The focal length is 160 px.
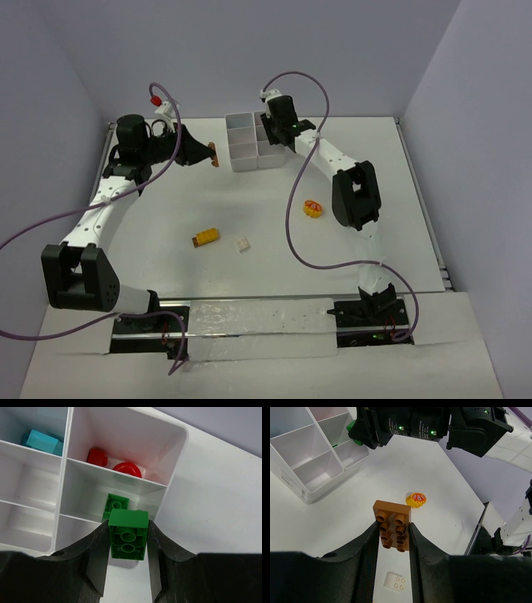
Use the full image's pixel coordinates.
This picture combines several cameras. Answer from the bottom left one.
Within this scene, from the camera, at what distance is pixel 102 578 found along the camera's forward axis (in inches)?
4.26

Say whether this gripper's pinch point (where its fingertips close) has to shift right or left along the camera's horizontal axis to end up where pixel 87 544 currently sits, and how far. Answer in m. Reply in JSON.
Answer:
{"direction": "left", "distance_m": 0.021}

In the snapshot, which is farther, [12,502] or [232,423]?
[232,423]

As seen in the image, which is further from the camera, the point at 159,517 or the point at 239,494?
the point at 239,494

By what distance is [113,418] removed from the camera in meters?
0.14

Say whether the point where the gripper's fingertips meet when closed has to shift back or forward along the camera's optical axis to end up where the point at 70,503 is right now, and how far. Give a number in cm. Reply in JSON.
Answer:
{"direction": "forward", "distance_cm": 2.5}

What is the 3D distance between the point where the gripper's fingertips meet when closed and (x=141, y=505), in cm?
8.8

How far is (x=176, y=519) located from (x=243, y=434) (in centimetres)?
18.0

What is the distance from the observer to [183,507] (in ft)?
0.90

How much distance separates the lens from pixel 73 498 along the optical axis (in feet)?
0.61

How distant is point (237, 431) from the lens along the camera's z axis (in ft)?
0.86

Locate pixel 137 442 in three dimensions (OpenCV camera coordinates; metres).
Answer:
(0.004, -0.068, 0.177)

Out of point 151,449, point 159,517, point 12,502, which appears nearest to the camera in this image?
point 12,502

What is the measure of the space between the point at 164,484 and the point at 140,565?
158 mm

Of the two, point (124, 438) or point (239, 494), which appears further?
point (239, 494)

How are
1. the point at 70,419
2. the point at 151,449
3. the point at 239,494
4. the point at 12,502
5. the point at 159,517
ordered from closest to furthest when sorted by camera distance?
1. the point at 70,419
2. the point at 12,502
3. the point at 151,449
4. the point at 159,517
5. the point at 239,494

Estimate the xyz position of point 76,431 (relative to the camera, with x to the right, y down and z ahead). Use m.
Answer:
(-0.049, -0.063, 0.137)

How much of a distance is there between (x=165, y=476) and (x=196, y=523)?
0.489ft

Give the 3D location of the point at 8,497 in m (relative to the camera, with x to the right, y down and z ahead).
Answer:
(-0.157, -0.009, 0.199)

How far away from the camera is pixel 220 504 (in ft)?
0.93

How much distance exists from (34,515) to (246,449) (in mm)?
378

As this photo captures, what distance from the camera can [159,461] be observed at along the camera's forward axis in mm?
196

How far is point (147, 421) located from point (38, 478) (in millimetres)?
188

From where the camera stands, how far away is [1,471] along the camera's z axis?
0.642 ft

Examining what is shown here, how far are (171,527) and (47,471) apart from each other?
21.3 cm

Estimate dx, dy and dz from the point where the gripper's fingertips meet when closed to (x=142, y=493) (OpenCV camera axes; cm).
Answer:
(1.8, -3.3, 7.7)

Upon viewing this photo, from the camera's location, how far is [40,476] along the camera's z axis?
0.781 feet
